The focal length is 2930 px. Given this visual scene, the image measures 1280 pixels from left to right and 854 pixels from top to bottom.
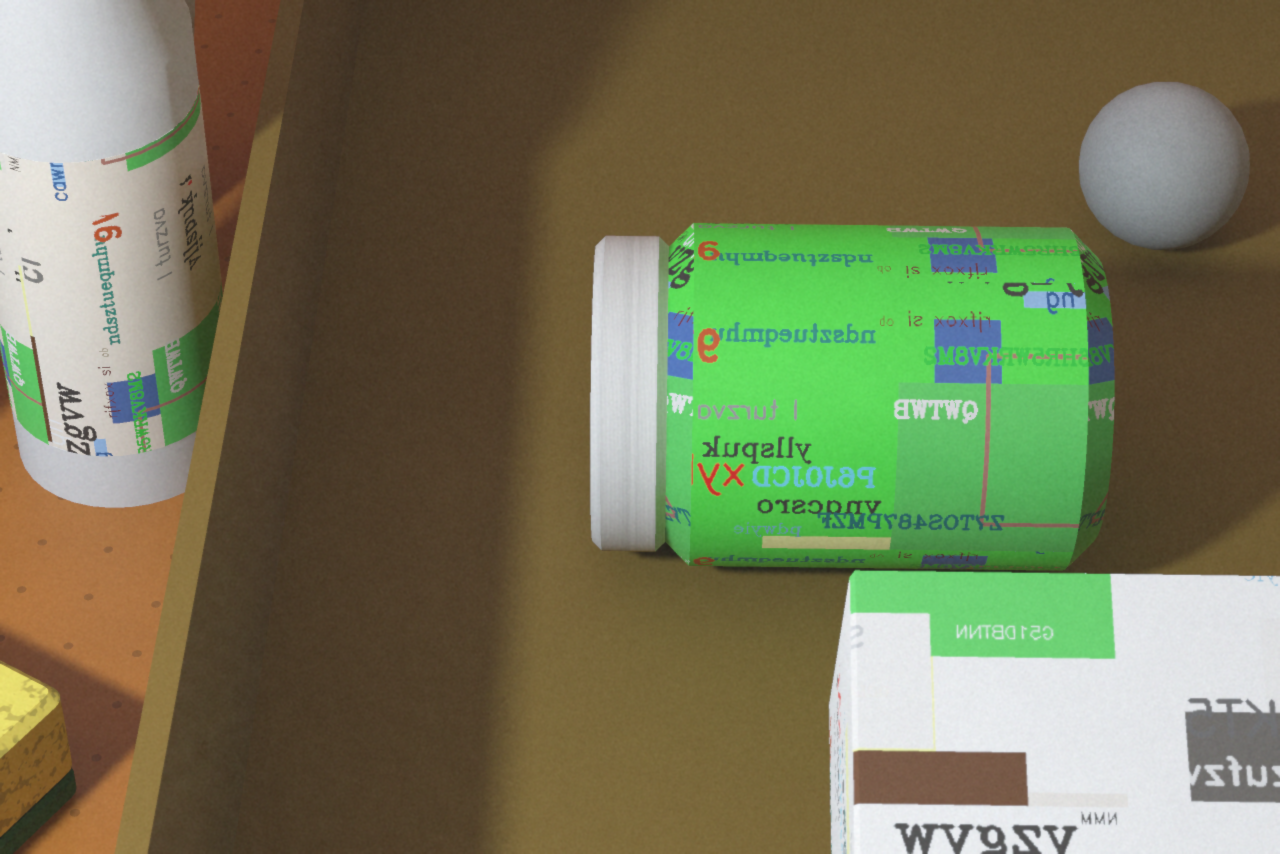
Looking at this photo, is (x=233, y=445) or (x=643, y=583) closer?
(x=233, y=445)

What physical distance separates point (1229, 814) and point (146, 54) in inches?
10.35

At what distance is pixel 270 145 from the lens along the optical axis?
23.99 inches

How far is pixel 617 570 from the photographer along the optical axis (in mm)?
618

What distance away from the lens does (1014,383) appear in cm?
57.0

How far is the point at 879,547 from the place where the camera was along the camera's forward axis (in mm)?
588

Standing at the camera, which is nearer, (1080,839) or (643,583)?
(1080,839)

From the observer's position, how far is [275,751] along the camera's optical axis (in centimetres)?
57.8

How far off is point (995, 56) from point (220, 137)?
20.1cm

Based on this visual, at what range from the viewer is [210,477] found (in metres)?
0.532

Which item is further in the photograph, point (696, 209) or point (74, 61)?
point (696, 209)

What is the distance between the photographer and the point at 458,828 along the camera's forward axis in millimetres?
564

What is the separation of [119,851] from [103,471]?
177 millimetres

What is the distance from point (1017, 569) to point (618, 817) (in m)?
0.101

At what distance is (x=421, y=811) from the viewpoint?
0.567m

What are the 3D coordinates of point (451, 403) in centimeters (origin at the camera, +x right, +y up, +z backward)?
(-4.2, 0.5, -65.8)

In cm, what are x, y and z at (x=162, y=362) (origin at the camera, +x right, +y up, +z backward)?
(-10.0, 1.4, -61.4)
